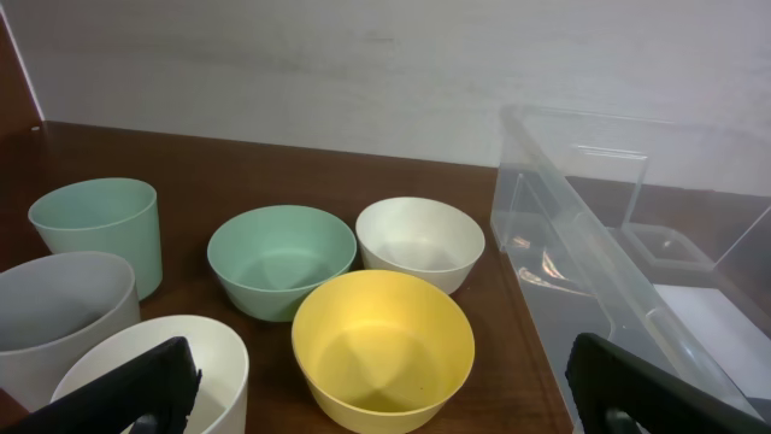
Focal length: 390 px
After going 9.9 cm forward, am I still short of the mint cup @ 94,216? (Y/N)
Answer:
Y
Operator check: the white cup @ 68,293 left or right of TCP?
Answer:
left
Check whether the yellow bowl @ 381,329 sits less than 40 cm away from the jaw tips. (Y/N)
Answer:
Y
how much further does the gripper need to advance to be level with the white cup @ 68,293
(in cm) Leave out the unit.
Answer:
12.2
Check whether the mint cup @ 94,216 lies right of the TCP. (Y/N)
Answer:
N
